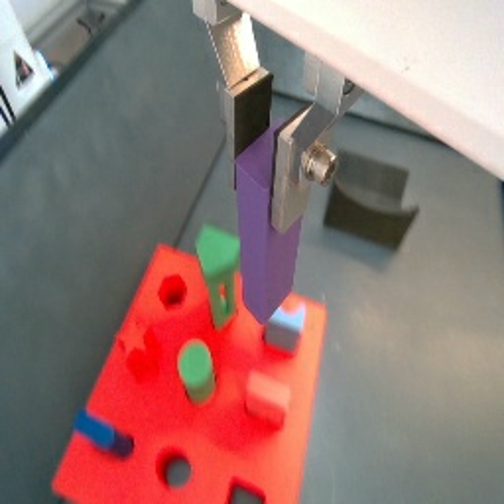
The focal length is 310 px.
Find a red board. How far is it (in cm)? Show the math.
Pixel: (138, 388)
Endpoints: (104, 368), (306, 444)
Size in the image = sqrt((306 - 104)**2 + (444 - 368)**2) = 216 px
True size ~ 23.0 cm
Depth = focal length * true size / size in the image = 310 * 23.0 / 216 = 33.0 cm
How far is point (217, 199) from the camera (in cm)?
52.3
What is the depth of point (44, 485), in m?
0.323
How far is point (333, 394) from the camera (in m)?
0.386
